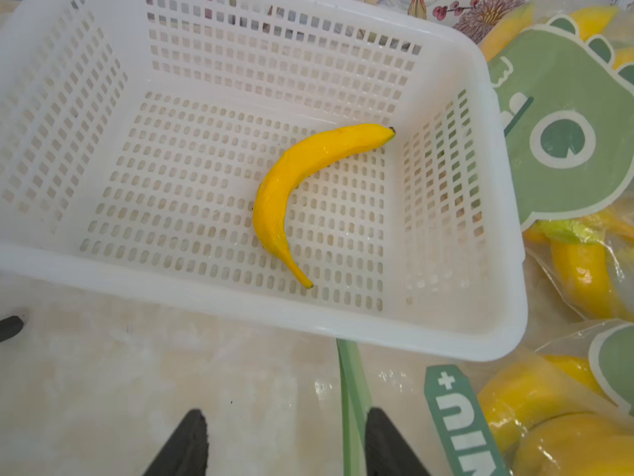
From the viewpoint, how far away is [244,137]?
13.36 inches

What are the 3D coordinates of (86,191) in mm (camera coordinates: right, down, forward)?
(-202, -38, 284)

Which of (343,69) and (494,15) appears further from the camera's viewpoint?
(494,15)

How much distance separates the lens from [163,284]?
0.560ft

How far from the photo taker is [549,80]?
0.291 metres

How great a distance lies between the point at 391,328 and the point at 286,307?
5.8cm

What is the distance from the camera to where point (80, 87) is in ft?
0.879

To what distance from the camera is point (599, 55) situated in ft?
0.966

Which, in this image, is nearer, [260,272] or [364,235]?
[260,272]

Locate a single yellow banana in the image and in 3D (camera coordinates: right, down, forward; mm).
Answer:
(277, 194), at (-34, -34, 286)

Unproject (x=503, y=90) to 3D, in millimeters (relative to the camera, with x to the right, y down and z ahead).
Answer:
(152, -114, 298)

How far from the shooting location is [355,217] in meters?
0.334

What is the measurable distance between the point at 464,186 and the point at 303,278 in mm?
138

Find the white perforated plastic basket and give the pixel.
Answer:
(171, 291)

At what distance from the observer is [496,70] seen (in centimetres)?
30.3

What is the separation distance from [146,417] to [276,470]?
0.097m

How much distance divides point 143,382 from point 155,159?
0.181 meters

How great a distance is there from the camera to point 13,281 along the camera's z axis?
0.244 metres

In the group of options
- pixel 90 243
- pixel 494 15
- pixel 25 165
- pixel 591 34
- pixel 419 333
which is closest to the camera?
pixel 419 333
